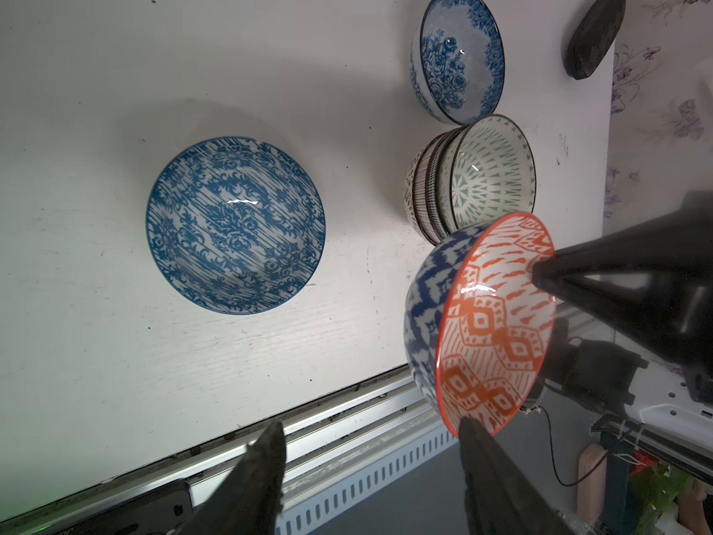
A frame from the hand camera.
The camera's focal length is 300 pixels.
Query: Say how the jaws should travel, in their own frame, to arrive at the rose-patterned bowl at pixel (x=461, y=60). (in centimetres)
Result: right: 9.8, then up: 12.7, then forward: 34.3
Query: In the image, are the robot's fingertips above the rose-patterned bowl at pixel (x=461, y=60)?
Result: no
